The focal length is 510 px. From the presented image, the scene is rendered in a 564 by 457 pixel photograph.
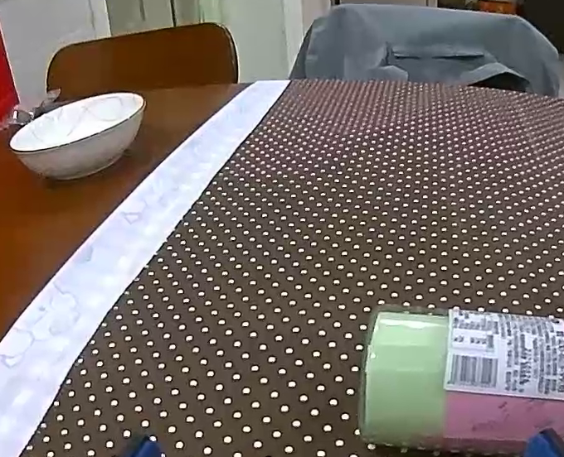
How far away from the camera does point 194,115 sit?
687mm

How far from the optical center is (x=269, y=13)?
7.402 feet

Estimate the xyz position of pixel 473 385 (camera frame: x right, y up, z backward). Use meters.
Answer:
(0.077, -0.063, -0.189)

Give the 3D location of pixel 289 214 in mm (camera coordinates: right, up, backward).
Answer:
(7, 12, -431)

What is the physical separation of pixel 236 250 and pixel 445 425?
23.4cm

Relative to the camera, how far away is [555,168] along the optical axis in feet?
1.565

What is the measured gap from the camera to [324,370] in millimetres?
280

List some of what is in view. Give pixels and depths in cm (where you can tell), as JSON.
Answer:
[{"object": "brown dotted cloth", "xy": [337, 214], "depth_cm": 42.6}, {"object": "pink-and-green cup", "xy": [503, 387], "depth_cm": 18.6}, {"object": "white bowl", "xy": [80, 135]}]

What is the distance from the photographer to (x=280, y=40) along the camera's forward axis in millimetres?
2330

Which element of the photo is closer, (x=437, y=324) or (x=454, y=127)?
(x=437, y=324)

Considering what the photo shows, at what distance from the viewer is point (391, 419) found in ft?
0.656

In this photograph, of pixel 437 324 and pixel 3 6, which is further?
pixel 3 6

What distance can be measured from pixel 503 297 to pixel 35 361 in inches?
12.51

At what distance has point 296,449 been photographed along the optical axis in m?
0.237

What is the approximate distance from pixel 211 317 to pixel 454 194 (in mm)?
245

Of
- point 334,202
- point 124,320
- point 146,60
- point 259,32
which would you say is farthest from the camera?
point 259,32

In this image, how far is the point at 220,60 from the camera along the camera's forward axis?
924 millimetres
